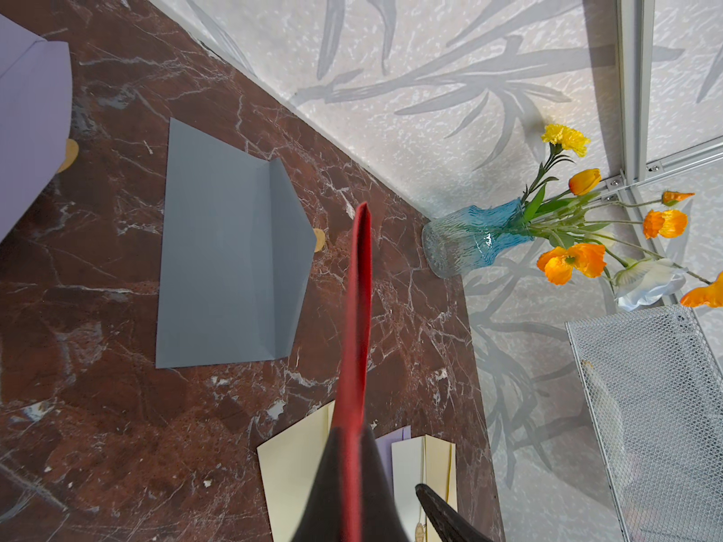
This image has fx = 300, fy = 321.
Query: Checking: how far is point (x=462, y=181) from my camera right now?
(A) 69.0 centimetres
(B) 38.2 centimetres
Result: A
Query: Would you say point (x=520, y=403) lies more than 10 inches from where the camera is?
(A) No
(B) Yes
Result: B
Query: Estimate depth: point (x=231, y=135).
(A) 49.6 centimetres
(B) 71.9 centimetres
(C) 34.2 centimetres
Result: C
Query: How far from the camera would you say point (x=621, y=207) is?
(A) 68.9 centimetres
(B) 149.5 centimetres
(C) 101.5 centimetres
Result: A
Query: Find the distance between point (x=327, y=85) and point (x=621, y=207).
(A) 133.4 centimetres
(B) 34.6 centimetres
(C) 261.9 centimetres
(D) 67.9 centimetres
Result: D
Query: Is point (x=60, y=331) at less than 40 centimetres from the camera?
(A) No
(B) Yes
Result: B
